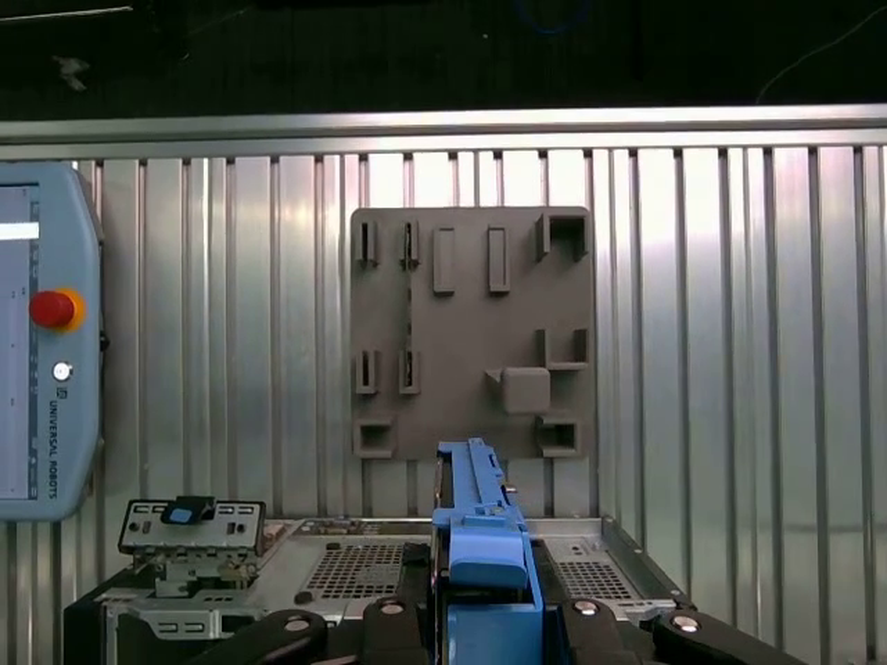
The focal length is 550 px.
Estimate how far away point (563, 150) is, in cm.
48.1
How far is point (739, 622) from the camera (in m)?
0.477
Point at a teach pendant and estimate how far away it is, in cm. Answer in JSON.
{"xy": [42, 348], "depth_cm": 44.0}
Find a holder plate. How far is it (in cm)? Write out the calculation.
Pixel: (471, 334)
Endpoints: (351, 334), (592, 331)
Size in pixels = √((592 - 351)² + (334 - 331)²) = 241 px
Physical size ≈ 20.1 cm
Depth = focal length · physical size / size in pixels = 550 · 20.1 / 241 = 45.9 cm
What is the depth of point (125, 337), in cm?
48.2
